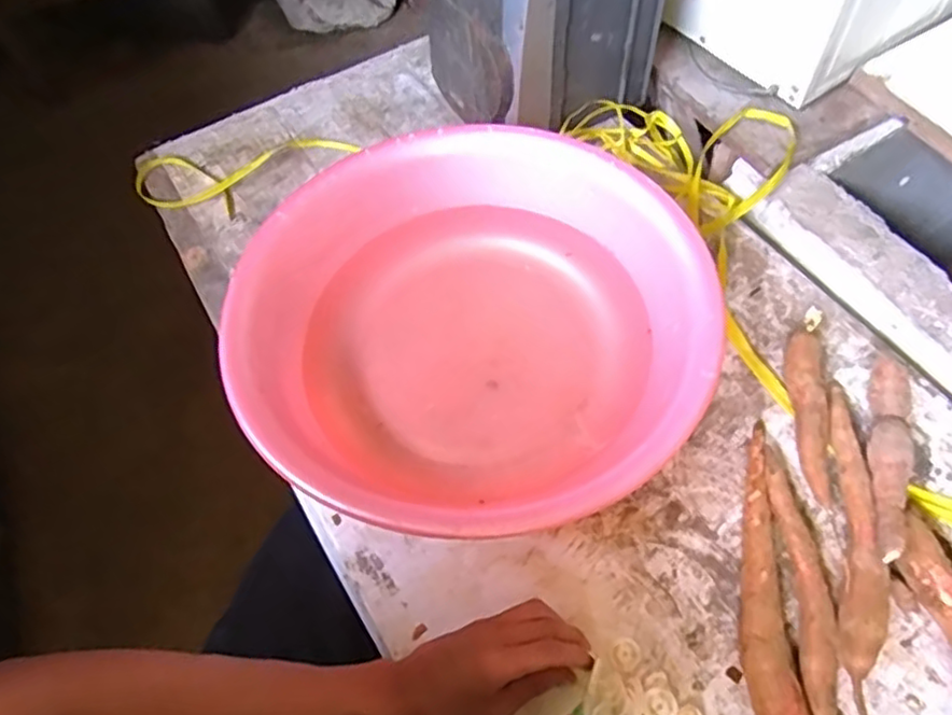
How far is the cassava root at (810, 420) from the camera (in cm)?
61.6
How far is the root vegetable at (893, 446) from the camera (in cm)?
57.6
